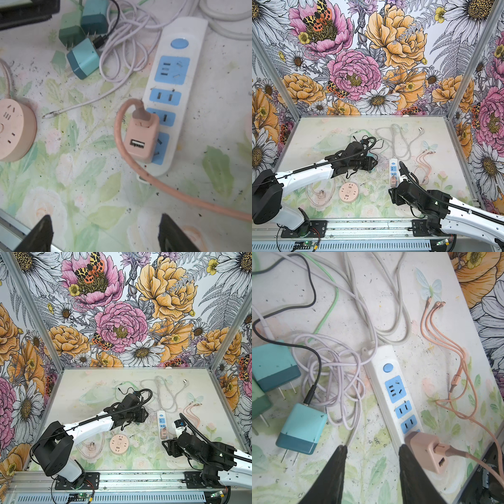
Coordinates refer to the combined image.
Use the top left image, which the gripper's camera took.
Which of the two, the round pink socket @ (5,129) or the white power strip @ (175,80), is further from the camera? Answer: The round pink socket, by depth.
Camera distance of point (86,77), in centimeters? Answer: Around 26.4 cm.
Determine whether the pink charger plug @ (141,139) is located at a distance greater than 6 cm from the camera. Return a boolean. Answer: True
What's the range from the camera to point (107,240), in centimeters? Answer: 19.7 cm or so.
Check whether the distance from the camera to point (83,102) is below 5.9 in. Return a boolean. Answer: False
